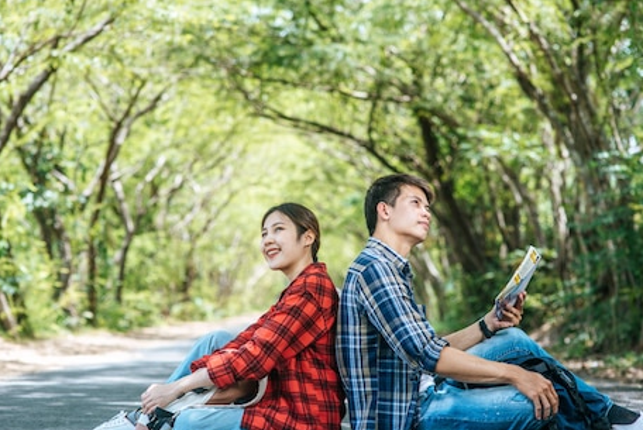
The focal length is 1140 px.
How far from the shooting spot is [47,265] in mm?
21860

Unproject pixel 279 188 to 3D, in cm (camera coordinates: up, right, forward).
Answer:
(95, -147, 4019)

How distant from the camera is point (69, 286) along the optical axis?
25.3 m

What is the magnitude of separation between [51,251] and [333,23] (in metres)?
9.57

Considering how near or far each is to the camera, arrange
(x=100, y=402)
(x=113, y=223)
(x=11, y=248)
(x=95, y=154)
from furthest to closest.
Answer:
(x=113, y=223) > (x=95, y=154) > (x=11, y=248) > (x=100, y=402)

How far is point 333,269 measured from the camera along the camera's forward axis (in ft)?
206

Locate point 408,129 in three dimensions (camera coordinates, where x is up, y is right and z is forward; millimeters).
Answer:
(1920, 1935, 25442)

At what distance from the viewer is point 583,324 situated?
52.2 ft

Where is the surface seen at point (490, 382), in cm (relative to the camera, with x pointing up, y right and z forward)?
(-79, 80, 541)

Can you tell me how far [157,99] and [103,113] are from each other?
2816 mm

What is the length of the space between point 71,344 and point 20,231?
262cm

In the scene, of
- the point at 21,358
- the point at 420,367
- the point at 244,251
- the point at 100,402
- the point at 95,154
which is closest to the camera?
the point at 420,367

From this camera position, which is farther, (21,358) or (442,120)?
(442,120)

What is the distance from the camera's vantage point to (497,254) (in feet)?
79.0

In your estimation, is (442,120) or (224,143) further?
(224,143)

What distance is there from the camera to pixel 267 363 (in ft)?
17.9

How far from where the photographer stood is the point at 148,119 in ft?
94.6

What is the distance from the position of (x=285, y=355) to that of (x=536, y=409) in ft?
3.96

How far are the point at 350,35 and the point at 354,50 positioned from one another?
2.29 ft

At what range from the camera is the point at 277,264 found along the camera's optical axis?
5776 mm

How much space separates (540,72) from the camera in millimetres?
17047

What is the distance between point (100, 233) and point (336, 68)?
11895mm

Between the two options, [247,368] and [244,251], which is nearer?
[247,368]
